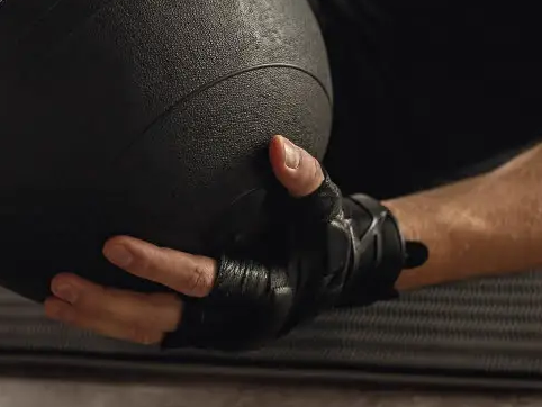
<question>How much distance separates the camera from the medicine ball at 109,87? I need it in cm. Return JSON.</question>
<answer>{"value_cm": 90.1}</answer>
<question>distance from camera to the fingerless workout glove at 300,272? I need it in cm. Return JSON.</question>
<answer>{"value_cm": 95.3}</answer>
